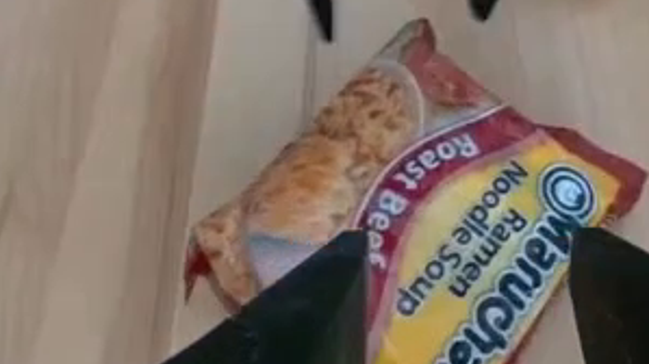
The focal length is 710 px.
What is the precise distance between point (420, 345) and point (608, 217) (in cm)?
8.6

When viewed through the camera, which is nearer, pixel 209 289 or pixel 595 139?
pixel 209 289

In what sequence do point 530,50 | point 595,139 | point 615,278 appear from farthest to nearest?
point 530,50 → point 595,139 → point 615,278

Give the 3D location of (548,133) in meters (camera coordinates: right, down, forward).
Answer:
(0.083, -0.018, 0.252)

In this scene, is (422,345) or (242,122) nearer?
(422,345)

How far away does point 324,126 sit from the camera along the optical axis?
241 millimetres

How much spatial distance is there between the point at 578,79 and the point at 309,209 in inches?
5.93

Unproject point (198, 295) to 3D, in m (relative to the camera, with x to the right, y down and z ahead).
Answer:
(-0.044, 0.040, 0.262)

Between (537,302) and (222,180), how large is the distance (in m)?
0.131

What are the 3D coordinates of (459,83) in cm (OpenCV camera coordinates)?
(5.0, -3.7, 25.5)

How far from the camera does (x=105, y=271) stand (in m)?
0.268

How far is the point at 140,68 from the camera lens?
31.4 centimetres

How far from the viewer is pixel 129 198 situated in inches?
11.14

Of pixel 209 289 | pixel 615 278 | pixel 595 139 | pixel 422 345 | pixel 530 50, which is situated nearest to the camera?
pixel 615 278

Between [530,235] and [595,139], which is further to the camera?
[595,139]

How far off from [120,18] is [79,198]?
0.093 metres

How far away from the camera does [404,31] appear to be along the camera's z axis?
0.268 metres

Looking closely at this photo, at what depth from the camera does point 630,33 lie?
1.028 feet

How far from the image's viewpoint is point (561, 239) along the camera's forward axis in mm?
230

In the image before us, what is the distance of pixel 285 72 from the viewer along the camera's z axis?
310mm

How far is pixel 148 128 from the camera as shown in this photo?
29.8cm

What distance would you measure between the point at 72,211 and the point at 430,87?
14.4 cm
